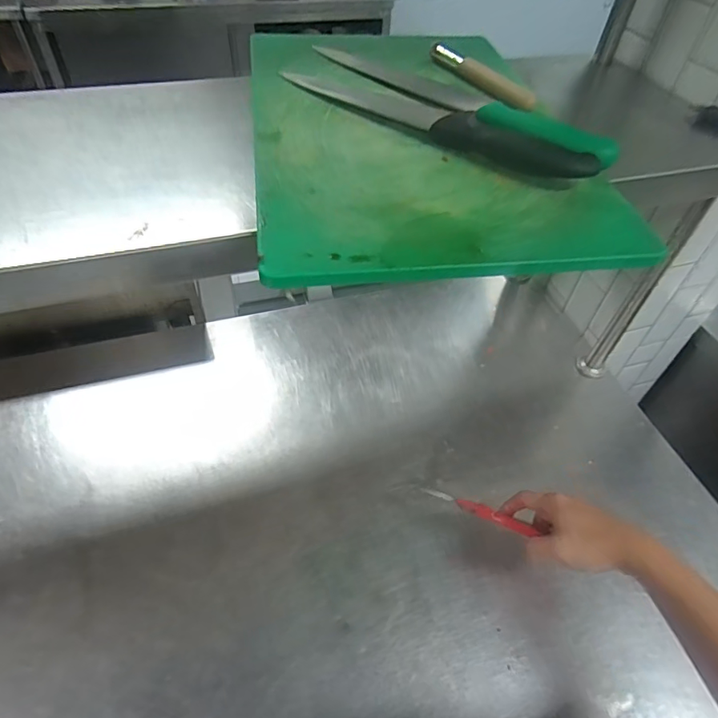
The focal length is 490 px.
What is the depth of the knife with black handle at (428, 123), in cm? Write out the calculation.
Edge pixels: (284, 72), (594, 175)
Actual size across the line of sight: about 31.2 cm
Size in the image = sqrt((594 - 284)^2 + (175 - 72)^2) = 327 px
Distance = focal length * actual size / size in the image = 490 * 31.2 / 327 = 46.8 cm
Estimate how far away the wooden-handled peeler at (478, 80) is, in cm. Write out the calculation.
Edge pixels: (431, 49), (536, 108)
Actual size across the line of sight: about 13.4 cm
Size in the image = sqrt((536 - 431)^2 + (108 - 49)^2) = 120 px
Distance = focal length * actual size / size in the image = 490 * 13.4 / 120 = 54.7 cm
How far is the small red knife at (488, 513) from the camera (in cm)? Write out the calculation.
Edge pixels: (424, 489), (539, 535)
Actual size across the line of sight: about 13.6 cm
Size in the image = sqrt((539 - 424)^2 + (535 - 489)^2) = 124 px
Distance = focal length * actual size / size in the image = 490 * 13.6 / 124 = 53.7 cm
